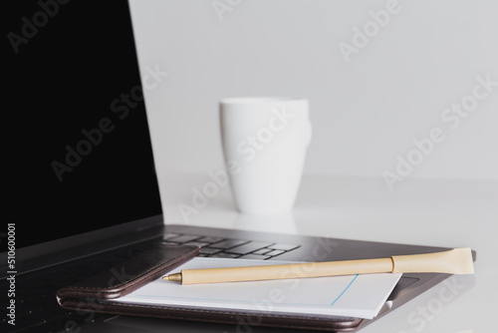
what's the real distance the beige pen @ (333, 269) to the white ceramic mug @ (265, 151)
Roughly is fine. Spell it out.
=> Thirty centimetres
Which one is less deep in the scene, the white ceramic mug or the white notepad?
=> The white notepad
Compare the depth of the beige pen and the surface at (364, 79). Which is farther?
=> The surface at (364, 79)
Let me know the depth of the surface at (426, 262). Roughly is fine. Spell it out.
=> Fifty-seven centimetres
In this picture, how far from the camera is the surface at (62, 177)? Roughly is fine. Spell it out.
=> Sixty-eight centimetres
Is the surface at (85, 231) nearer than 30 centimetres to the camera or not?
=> No
